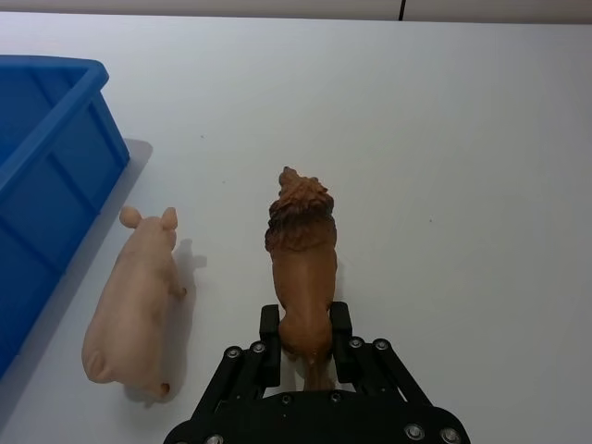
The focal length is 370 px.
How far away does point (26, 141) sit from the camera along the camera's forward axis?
0.630 feet

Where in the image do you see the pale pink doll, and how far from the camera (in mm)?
(133, 300), 163 mm

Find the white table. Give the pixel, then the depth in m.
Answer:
(462,140), 0.294 m

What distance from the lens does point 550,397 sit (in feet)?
0.59

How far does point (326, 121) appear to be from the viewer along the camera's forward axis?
12.28 inches

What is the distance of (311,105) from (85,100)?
17.9 cm

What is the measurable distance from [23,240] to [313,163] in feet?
0.63

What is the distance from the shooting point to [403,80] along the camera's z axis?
0.34 m

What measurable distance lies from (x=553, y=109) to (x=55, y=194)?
1.268 ft

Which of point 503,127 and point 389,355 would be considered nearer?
point 389,355

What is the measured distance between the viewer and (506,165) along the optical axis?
276 millimetres

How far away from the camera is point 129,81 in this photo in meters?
0.36

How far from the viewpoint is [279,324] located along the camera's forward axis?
160 millimetres

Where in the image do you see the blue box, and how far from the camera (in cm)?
[56,175], 21.0 cm

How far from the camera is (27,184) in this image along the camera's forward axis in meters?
0.19

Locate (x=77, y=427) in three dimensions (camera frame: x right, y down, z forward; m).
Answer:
(-0.107, 0.101, 0.177)

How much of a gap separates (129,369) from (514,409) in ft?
0.59

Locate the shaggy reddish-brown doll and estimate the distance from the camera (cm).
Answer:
(302, 254), 16.7 cm

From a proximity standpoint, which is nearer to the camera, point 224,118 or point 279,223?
point 279,223

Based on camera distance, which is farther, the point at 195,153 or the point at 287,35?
the point at 287,35

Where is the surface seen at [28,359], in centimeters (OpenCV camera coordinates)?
(-14.5, 7.5, 19.7)
